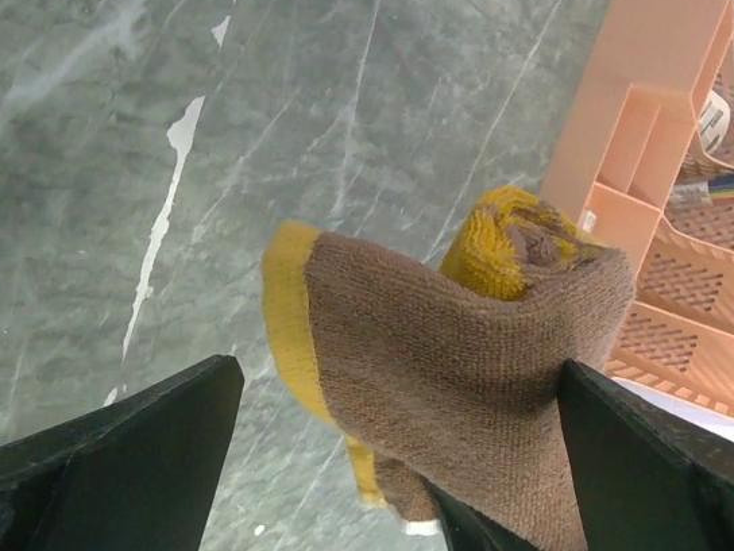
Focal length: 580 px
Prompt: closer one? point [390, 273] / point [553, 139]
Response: point [390, 273]

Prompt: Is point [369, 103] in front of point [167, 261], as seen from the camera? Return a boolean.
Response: false

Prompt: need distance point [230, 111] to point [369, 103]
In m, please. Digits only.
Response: 0.08

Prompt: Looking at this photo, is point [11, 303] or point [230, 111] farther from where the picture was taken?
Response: point [230, 111]

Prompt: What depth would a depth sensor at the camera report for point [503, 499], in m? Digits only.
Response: 0.16

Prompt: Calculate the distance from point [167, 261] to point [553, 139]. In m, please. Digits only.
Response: 0.35

